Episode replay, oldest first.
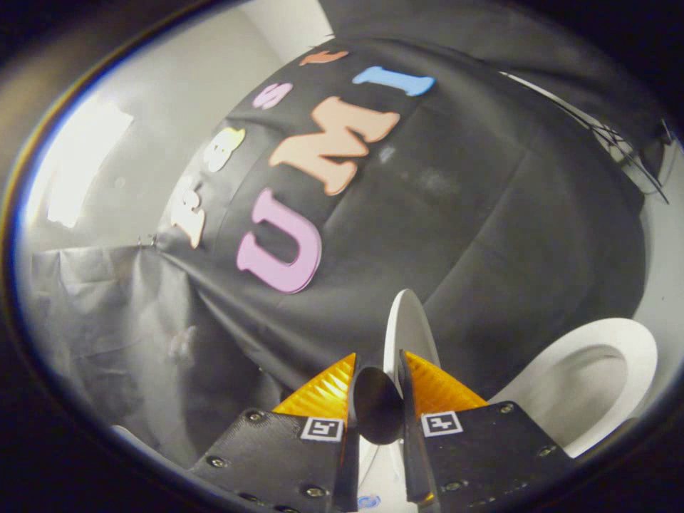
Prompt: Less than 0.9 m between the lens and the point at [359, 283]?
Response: Yes

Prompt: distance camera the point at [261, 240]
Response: 0.752 m

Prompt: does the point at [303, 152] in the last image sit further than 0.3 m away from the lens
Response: Yes

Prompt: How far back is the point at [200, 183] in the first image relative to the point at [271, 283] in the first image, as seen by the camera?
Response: 0.146 m

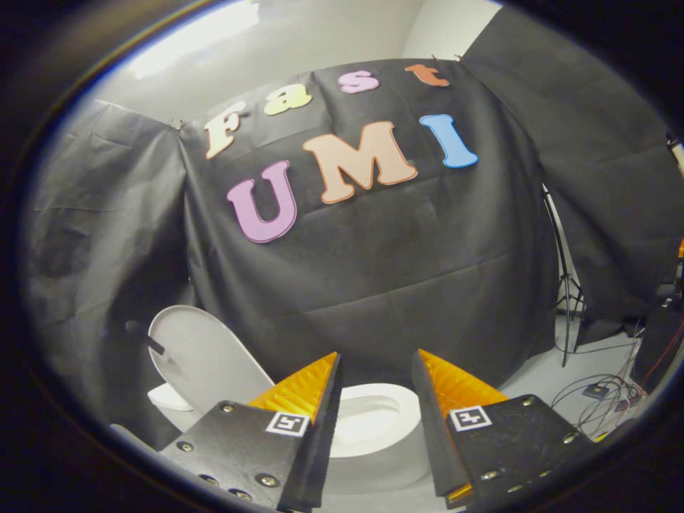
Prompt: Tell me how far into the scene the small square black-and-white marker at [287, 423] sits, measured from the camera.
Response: 0.064 m

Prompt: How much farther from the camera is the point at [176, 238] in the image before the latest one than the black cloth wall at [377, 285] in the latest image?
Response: 0.230 m

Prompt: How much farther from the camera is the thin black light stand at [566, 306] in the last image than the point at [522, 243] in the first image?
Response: 0.247 m

